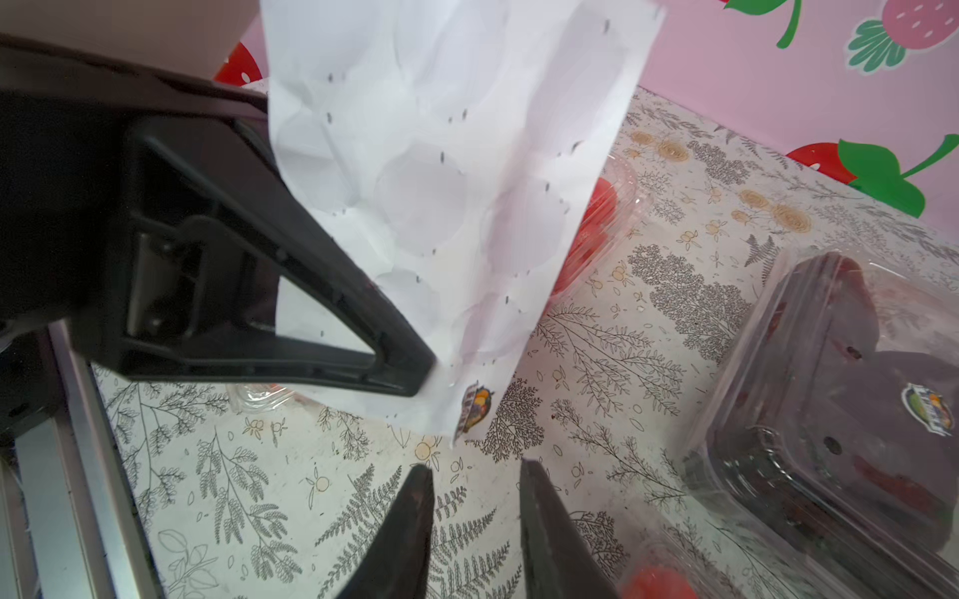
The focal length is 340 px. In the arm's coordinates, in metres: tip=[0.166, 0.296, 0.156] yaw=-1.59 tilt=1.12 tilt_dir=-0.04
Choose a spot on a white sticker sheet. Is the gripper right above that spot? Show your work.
White sticker sheet: pixel (441, 182)
Spot straight below the gripper: (464, 531)
Error right in the image: about -0.011 m
Error up in the image: about 0.045 m
Image right, in the arm's axes = (cos(yaw), sin(yaw)) = (cos(-1.59), sin(-1.59)) = (-0.019, -1.000)
Image up, in the arm's axes = (-sin(yaw), cos(yaw)) = (1.000, -0.019)
Move = error right * image right + error up * image up = -0.011 * (-0.019, -1.000) + 0.045 * (1.000, -0.019) = (0.045, 0.010) m
Target = tip + move = (0.166, 0.296) + (0.045, 0.010) = (0.211, 0.306) m
Distance to move = sqrt(0.045^2 + 0.010^2) = 0.046 m
Lined up (within 0.02 m)? 0.046 >= 0.02, so no
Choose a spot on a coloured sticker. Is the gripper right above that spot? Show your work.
Coloured sticker: pixel (475, 406)
Spot straight below the gripper: (464, 531)
Error right in the image: about 0.000 m
Error up in the image: about 0.022 m
Image right, in the arm's axes = (cos(yaw), sin(yaw)) = (cos(-1.59), sin(-1.59)) = (-0.019, -1.000)
Image up, in the arm's axes = (-sin(yaw), cos(yaw)) = (1.000, -0.019)
Move = error right * image right + error up * image up = 0.000 * (-0.019, -1.000) + 0.022 * (1.000, -0.019) = (0.022, 0.000) m
Target = tip + move = (0.166, 0.296) + (0.022, 0.000) = (0.188, 0.296) m
Distance to move = sqrt(0.022^2 + 0.000^2) = 0.022 m
Lined up (within 0.02 m)? 0.022 >= 0.02, so no
